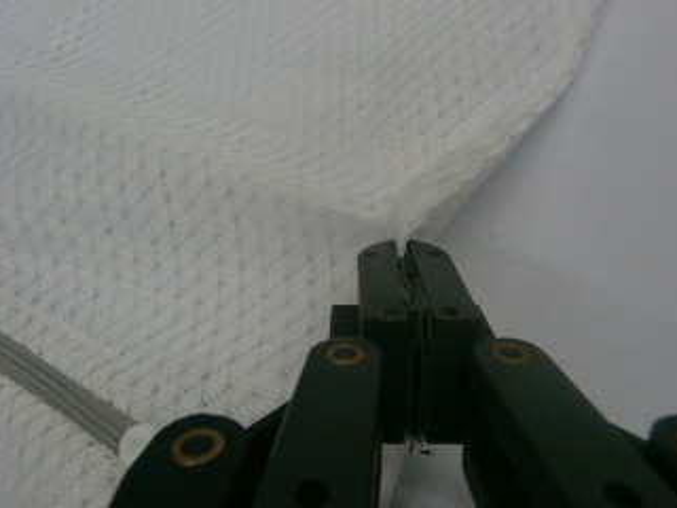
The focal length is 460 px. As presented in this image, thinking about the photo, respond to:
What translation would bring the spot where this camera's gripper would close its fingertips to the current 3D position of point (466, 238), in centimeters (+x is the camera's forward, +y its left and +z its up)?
(2.8, -2.5, 1.1)

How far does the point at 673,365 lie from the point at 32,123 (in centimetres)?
22.1

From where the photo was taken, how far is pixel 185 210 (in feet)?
0.464

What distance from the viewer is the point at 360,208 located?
12.7 cm

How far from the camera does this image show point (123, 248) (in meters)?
0.143

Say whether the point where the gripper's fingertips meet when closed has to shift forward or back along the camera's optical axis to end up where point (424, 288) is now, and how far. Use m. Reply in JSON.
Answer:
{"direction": "back", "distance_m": 0.028}

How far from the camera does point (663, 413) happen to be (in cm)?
11.8

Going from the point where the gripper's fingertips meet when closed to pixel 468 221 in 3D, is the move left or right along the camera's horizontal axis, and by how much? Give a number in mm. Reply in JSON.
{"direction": "right", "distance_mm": 26}

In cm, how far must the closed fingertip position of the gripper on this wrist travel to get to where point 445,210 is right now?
2.6

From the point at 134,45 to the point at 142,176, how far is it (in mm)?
72

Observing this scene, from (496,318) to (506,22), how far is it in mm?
107

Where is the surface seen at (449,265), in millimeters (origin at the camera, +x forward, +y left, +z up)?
(92, -23, -2)

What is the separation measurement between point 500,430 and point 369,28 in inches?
6.35

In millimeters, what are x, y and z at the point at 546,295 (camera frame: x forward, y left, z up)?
(131, -61, -12)

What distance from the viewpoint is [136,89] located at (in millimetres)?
177

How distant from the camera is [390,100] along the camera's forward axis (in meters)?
0.160

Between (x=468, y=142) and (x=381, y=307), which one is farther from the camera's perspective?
(x=468, y=142)

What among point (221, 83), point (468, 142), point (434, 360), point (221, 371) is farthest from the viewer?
point (221, 83)

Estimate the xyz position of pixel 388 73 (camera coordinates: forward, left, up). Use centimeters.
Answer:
(16.5, -1.8, 6.5)

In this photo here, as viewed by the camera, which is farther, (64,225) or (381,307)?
(64,225)

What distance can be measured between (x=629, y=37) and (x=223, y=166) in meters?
0.150

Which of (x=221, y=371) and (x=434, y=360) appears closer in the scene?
(x=434, y=360)

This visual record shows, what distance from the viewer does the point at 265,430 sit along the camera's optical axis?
0.065 metres

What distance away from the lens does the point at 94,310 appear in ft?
0.438

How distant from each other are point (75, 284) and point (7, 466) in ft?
0.167

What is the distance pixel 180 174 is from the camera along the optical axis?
0.475 feet

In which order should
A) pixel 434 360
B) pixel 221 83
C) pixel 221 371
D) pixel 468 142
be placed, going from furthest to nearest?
pixel 221 83
pixel 468 142
pixel 221 371
pixel 434 360
